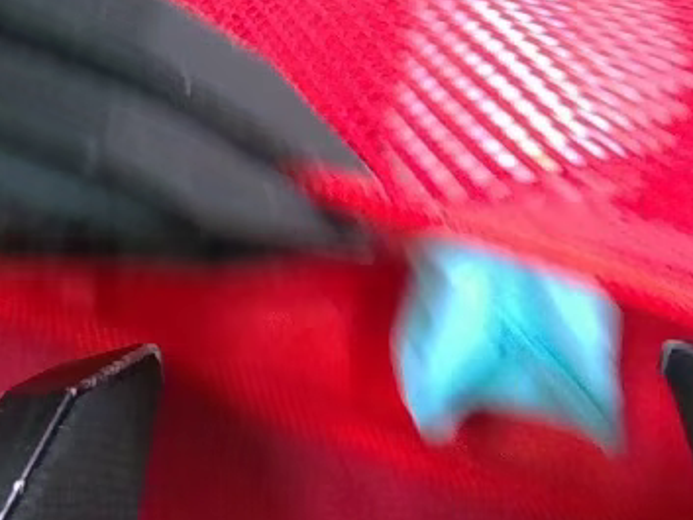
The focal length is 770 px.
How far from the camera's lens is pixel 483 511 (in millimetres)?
105

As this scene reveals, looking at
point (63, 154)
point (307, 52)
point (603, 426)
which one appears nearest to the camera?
point (63, 154)

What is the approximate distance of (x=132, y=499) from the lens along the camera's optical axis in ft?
0.279

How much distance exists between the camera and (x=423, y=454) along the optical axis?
107 millimetres

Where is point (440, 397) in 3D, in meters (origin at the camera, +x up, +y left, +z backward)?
(-0.019, -0.013, -0.102)

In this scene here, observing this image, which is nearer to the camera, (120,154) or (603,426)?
(120,154)

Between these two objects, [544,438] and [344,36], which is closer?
[544,438]

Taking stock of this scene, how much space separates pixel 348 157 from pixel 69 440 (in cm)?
3.9

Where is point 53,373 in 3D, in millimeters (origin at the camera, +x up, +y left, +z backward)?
(-13, 33, -84)

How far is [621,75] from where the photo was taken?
12.4 cm

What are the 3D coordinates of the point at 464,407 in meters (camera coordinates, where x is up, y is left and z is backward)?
(-0.020, -0.016, -0.104)

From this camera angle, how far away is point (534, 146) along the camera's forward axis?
0.115m

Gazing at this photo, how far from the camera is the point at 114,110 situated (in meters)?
0.067

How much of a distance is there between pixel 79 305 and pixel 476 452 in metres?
0.064

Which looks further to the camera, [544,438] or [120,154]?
[544,438]

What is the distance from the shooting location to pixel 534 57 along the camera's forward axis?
12.7 centimetres

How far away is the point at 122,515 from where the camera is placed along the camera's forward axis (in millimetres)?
81

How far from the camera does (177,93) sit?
0.226 feet

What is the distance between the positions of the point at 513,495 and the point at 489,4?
3.24 inches

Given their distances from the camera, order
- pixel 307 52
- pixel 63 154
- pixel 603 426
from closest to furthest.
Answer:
1. pixel 63 154
2. pixel 603 426
3. pixel 307 52
